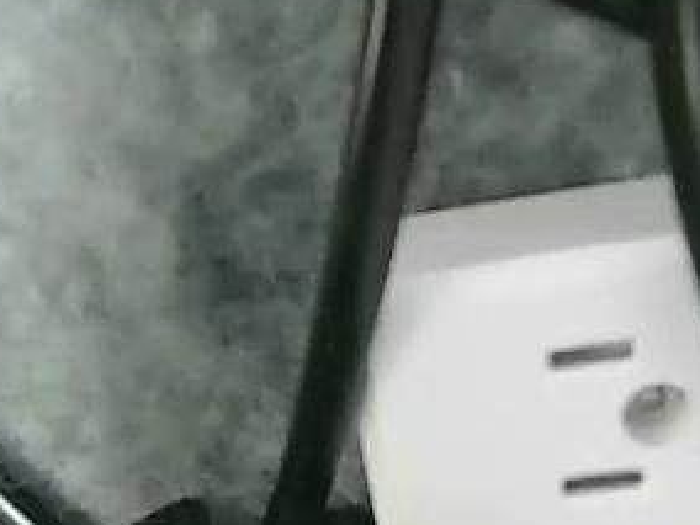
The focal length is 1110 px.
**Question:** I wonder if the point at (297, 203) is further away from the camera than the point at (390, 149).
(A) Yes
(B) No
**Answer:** A

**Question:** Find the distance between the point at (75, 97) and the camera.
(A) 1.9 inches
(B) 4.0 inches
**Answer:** B

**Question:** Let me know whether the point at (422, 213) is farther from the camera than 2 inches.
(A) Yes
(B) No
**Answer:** A

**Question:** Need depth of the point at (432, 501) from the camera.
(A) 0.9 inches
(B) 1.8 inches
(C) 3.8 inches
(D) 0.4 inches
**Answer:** C

